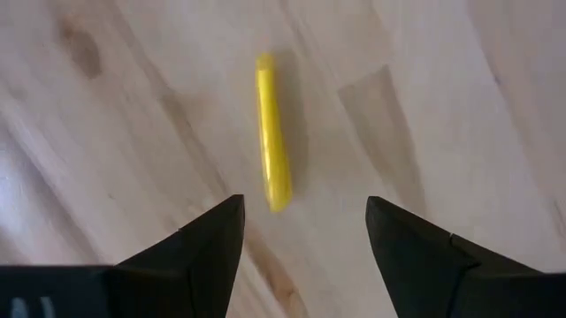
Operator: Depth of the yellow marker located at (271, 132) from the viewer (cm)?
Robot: About 16.5 centimeters.
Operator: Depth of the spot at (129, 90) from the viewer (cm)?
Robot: About 17.3 centimeters.
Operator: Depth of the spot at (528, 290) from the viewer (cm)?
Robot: About 4.5 centimeters.
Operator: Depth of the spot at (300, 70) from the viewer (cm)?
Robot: About 16.7 centimeters.
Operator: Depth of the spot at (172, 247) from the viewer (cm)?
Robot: About 6.4 centimeters.
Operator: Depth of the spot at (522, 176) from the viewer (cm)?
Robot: About 17.2 centimeters.
